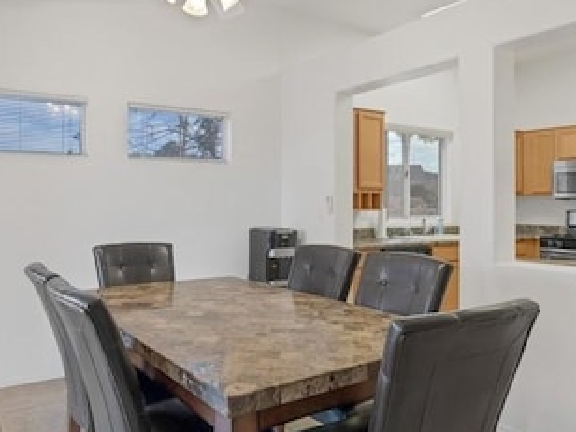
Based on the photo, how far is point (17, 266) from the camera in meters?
3.43

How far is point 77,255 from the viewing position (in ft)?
12.0

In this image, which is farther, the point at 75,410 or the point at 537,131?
the point at 537,131

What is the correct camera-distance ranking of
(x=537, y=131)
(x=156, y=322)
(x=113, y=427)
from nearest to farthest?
(x=113, y=427) → (x=156, y=322) → (x=537, y=131)

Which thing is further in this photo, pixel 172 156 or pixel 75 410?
pixel 172 156

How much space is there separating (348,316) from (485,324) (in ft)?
2.96

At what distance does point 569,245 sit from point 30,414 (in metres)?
5.26

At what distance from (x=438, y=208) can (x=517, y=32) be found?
150 inches

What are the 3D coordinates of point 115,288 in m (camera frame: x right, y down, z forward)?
(-0.93, 0.38, 2.67)

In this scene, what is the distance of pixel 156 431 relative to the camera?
67.4 inches

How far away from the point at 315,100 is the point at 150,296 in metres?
2.50

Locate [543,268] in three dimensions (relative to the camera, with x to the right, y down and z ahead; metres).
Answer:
(1.30, 0.26, 2.73)

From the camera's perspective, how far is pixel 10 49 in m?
3.33

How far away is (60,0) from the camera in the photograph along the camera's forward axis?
3.45 metres

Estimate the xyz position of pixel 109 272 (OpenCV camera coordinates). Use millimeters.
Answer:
(-1051, 321, 2907)

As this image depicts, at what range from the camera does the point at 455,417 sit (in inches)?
51.9

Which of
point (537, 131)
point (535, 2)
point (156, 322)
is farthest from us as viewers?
point (537, 131)

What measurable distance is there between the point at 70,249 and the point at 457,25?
300cm

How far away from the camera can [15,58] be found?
336cm

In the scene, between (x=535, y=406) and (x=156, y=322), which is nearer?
(x=156, y=322)

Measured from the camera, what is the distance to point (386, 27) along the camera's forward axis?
5.24 meters

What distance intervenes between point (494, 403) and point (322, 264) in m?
1.42

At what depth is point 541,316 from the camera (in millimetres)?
2723
